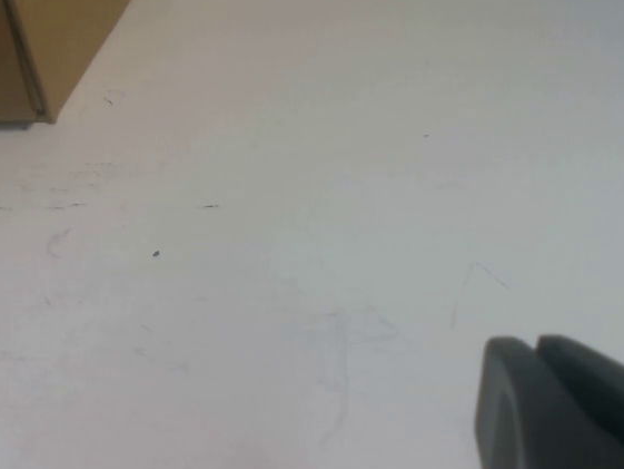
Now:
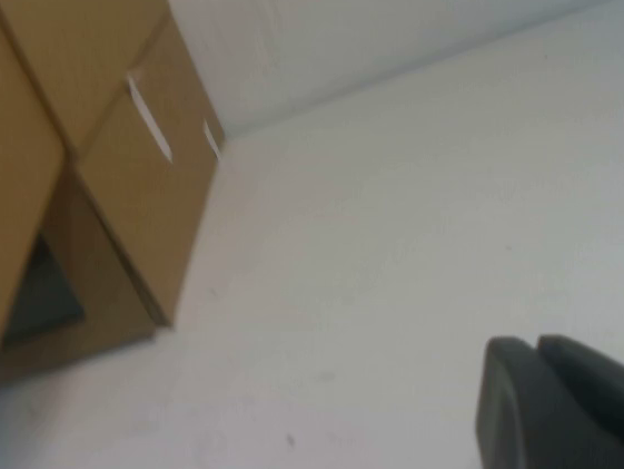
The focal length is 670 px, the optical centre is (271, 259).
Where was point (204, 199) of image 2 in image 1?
[119, 1]
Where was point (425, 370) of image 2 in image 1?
[313, 227]
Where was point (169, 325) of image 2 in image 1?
[50, 120]
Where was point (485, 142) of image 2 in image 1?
[429, 30]
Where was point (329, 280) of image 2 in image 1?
[237, 119]
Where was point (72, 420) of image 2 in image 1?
out of view
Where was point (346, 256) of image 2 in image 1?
[261, 101]
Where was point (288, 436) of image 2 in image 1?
[157, 256]
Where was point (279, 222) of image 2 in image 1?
[198, 48]
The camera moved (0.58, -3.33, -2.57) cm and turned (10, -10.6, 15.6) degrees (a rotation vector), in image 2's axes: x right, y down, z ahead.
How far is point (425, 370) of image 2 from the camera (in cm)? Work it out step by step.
Same point in image 1: (313, 227)
Lens distortion: small
With the camera's turn undone = (313, 227) rotated by (-10, 10.6, -15.6) degrees = (445, 316)
Shift in y = 316 − 370 = -54 px
Pixels from centre = 316 − 259 = 57 px
Depth = (focal length × move down − pixels from centre × move ahead) / shift = (670 × (-3.33) − 57 × (-2.57)) / (-54) = (-2231.1 − (-146.49)) / (-54) = -2084.61 / (-54) = 38.6 cm
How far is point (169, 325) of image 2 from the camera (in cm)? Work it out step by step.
Same point in image 1: (50, 120)
Lens distortion: small
With the camera's turn undone = (50, 120) rotated by (-10, 10.6, -15.6) degrees = (170, 285)
Shift in y = 285 − 325 = -40 px
Pixels from centre = 285 − 259 = 26 px
Depth = (focal length × move down − pixels from centre × move ahead) / shift = (670 × (-3.33) − 26 × (-2.57)) / (-40) = (-2231.1 − (-66.82)) / (-40) = -2164.28 / (-40) = 54.1 cm
